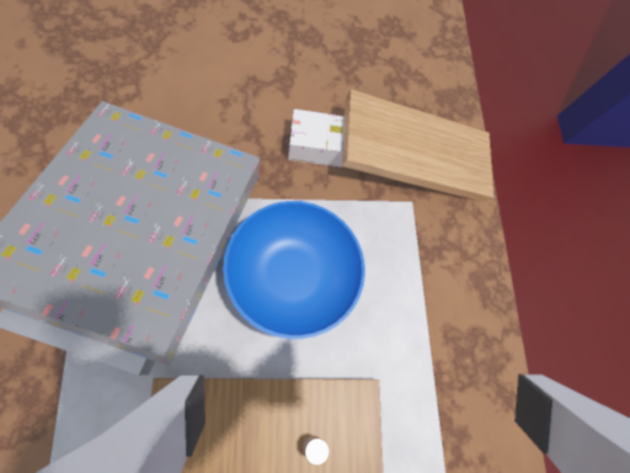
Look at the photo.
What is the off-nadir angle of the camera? roughly 20 deg
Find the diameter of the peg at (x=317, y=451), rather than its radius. roughly 1.7 cm
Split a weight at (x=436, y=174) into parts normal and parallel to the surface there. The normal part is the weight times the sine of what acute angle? roughly 78 deg
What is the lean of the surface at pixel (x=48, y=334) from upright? roughly 90 deg
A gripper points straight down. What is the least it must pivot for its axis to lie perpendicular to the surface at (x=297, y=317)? roughly 36 deg
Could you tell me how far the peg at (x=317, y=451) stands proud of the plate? roughly 2.4 cm
